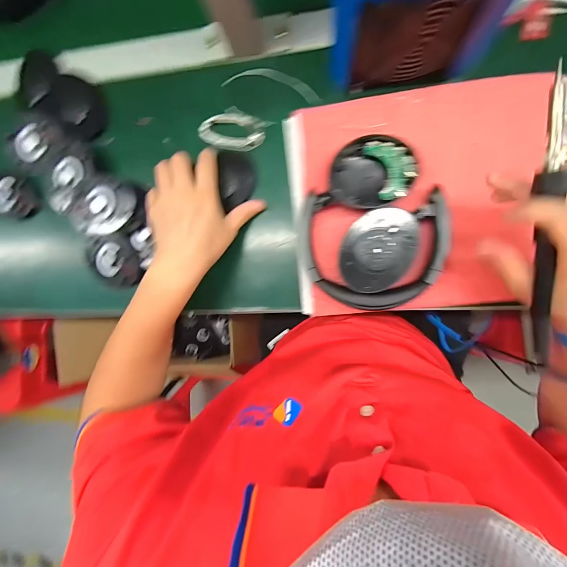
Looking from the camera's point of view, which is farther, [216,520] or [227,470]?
[227,470]

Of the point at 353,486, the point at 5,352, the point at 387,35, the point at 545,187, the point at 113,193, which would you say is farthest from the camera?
the point at 5,352

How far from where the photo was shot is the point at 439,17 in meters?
0.224

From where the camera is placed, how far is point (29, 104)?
353 millimetres

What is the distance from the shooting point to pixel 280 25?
1.045ft

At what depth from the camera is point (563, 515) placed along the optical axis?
18.0 centimetres

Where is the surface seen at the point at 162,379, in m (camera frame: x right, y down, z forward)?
(-0.145, 0.115, 0.332)

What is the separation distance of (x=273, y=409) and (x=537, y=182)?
29.1cm

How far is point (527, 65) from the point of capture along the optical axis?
0.341 meters

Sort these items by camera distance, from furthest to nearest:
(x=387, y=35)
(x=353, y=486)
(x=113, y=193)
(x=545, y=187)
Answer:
1. (x=113, y=193)
2. (x=387, y=35)
3. (x=545, y=187)
4. (x=353, y=486)

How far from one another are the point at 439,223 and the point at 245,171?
0.222 m

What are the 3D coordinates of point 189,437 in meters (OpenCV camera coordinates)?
(-0.085, 0.139, 0.250)

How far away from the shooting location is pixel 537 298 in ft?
0.749

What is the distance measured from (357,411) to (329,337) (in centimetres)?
16.5

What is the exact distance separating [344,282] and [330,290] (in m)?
0.016

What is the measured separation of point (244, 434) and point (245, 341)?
0.550 metres

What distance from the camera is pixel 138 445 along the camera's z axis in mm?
250

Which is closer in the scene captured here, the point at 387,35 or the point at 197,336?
the point at 387,35

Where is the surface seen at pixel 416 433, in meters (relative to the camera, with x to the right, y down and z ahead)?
(0.112, 0.126, 0.233)

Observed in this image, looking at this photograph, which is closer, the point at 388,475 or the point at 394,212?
the point at 388,475

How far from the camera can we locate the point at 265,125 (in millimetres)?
323

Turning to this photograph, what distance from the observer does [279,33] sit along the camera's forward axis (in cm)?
31.9

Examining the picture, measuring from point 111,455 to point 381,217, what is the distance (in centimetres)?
33.7
